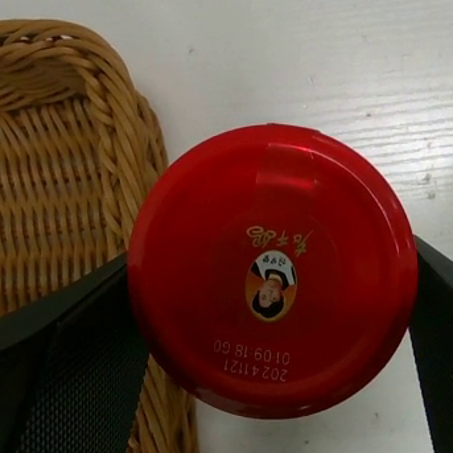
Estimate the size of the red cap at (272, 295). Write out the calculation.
Physical size ~ 6.4 cm
Edges: (272, 124), (272, 416)
Size in pixels = 416 - 124 = 292 px
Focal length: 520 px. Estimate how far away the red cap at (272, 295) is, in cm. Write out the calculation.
Depth = focal length * physical size / size in pixels = 520 * 6.4 / 292 = 11.4 cm
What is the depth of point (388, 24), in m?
0.252
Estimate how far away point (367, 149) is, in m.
0.249
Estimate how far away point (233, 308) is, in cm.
11.3
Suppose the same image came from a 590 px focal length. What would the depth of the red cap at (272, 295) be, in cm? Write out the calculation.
Depth = focal length * physical size / size in pixels = 590 * 6.4 / 292 = 12.9 cm
